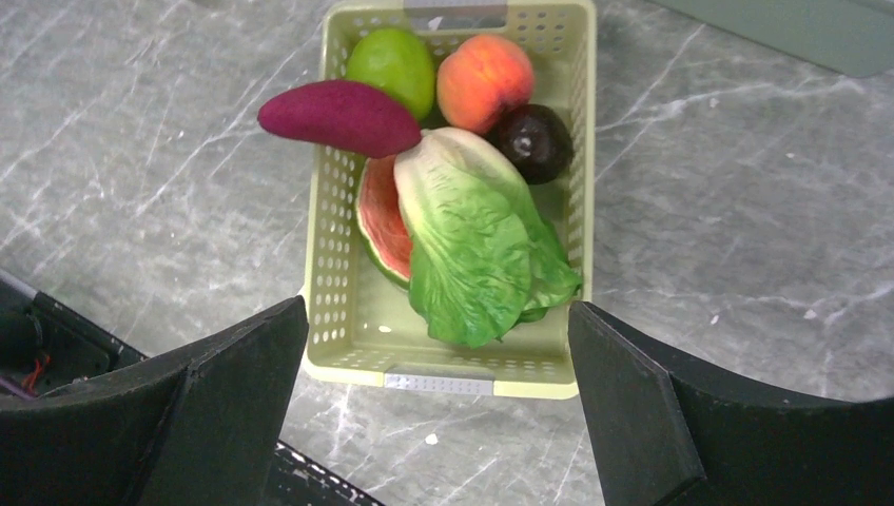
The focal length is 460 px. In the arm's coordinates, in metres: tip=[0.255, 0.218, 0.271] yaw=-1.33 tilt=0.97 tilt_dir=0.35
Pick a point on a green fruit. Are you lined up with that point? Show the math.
Green fruit: at (389, 62)
Where the gripper would land if lowered straight down: (485, 300)
Offset right in the picture ≈ -0.076 m
Offset up in the picture ≈ 0.182 m
Picture right, in the arm's axes = (cos(yaw), sin(yaw)) = (cos(-1.33), sin(-1.33)) = (0.238, -0.971)
Picture up, in the arm's axes = (-sin(yaw), cos(yaw)) = (0.971, 0.238)
Move = offset right · picture right + offset up · picture up = -0.076 · (0.238, -0.971) + 0.182 · (0.971, 0.238) = (0.159, 0.117) m
New position = tip + move = (0.255, 0.218) + (0.159, 0.117) = (0.414, 0.335) m
Length of the move = √(0.159² + 0.117²) = 0.197 m
Lined up (within 0.02 m)? 0.197 ≥ 0.02, so no
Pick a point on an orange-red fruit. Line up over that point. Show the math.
Orange-red fruit: at (485, 74)
Where the gripper would land if lowered straight down: (485, 300)
Offset right in the picture ≈ -0.002 m
Offset up in the picture ≈ 0.171 m
Picture right, in the arm's axes = (cos(yaw), sin(yaw)) = (cos(-1.33), sin(-1.33)) = (0.238, -0.971)
Picture up, in the arm's axes = (-sin(yaw), cos(yaw)) = (0.971, 0.238)
Move = offset right · picture right + offset up · picture up = -0.002 · (0.238, -0.971) + 0.171 · (0.971, 0.238) = (0.166, 0.043) m
New position = tip + move = (0.255, 0.218) + (0.166, 0.043) = (0.421, 0.261) m
Length of the move = √(0.166² + 0.043²) = 0.171 m
Lined up already (within 0.02 m)? 0.171 ≥ 0.02, so no
